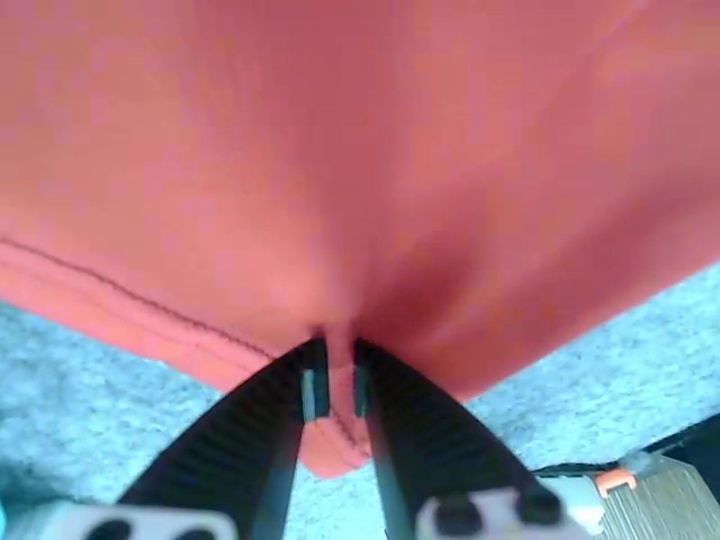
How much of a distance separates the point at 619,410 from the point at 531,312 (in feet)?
0.322

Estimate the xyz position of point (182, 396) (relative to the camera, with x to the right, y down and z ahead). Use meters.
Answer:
(-0.050, 0.035, 0.144)

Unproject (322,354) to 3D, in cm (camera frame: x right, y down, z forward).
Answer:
(-0.9, 2.0, 12.1)

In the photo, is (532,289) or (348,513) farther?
(348,513)

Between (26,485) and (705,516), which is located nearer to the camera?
(26,485)

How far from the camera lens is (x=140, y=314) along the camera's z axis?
0.113m

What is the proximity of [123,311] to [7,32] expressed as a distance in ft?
0.191

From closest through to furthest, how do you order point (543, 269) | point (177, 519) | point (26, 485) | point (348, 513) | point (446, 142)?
1. point (177, 519)
2. point (446, 142)
3. point (543, 269)
4. point (26, 485)
5. point (348, 513)

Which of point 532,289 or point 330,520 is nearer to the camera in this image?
point 532,289

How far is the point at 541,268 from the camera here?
12.5cm

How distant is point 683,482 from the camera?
0.360m

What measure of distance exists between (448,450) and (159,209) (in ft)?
0.227

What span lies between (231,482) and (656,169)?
106 millimetres

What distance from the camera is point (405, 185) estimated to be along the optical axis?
10.4 cm

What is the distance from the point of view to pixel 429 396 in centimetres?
10.5

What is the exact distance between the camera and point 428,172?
0.103 m

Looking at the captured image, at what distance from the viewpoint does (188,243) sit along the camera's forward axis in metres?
0.104

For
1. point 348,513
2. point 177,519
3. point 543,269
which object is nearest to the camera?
point 177,519

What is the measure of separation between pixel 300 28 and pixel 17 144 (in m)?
0.050

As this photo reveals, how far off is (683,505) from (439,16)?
0.406 metres

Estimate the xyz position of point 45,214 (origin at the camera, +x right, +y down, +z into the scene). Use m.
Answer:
(-0.057, -0.010, 0.093)

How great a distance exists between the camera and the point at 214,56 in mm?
79

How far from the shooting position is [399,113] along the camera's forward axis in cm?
9.2
